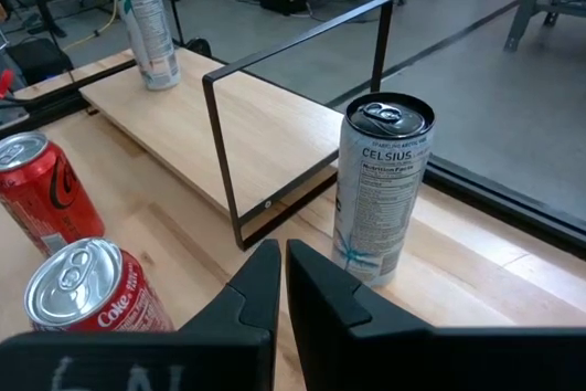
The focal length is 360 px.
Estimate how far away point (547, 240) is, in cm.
32.3
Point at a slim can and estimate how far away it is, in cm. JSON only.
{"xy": [390, 119], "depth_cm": 21.8}
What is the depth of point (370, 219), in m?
0.249
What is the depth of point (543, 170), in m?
1.542
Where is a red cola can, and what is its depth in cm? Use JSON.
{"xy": [91, 294], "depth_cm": 18.8}
